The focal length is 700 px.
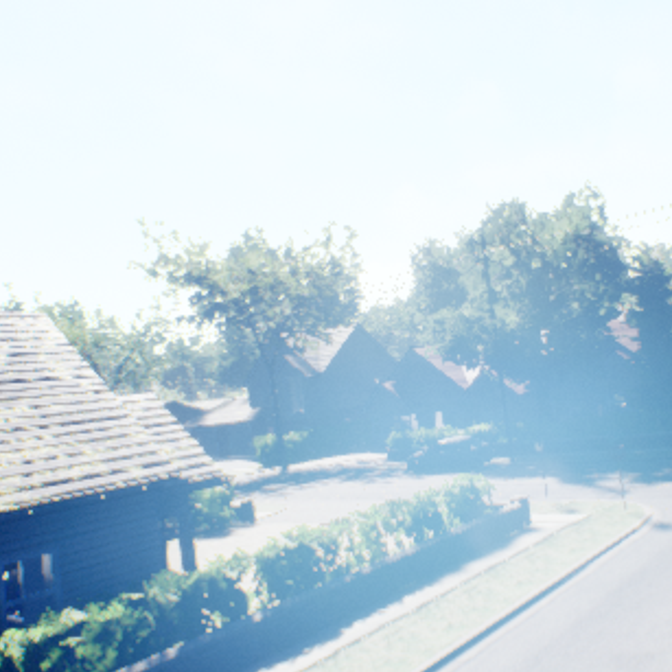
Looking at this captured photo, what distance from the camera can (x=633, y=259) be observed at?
37.8 meters

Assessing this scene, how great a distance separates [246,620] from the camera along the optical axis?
13.4 m

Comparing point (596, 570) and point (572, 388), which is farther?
point (572, 388)

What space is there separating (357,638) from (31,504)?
255 inches

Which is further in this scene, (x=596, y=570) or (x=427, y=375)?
(x=427, y=375)

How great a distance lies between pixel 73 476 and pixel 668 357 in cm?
2970

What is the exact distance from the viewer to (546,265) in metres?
35.9

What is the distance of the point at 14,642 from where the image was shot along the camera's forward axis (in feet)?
37.3

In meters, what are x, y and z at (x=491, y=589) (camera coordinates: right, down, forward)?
(3.44, 5.56, 14.78)

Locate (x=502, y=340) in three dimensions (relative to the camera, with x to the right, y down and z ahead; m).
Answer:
(8.75, 0.29, 35.28)

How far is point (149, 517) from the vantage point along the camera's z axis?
15699 mm

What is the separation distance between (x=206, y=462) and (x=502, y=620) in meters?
7.83

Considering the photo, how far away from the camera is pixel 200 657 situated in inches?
494

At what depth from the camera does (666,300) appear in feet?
116

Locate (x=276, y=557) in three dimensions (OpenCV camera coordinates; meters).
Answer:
(-1.09, 4.55, 14.67)

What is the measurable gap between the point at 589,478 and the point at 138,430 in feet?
60.6

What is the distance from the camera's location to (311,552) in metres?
15.3

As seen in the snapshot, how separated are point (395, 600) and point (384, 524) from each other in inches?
83.1

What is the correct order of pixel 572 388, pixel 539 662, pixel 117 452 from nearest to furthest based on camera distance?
pixel 539 662 < pixel 117 452 < pixel 572 388

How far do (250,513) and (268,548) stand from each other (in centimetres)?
1522

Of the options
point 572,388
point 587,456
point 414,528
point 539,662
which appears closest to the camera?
point 539,662

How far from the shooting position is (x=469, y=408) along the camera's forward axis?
52.6 meters

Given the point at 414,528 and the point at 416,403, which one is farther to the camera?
the point at 416,403
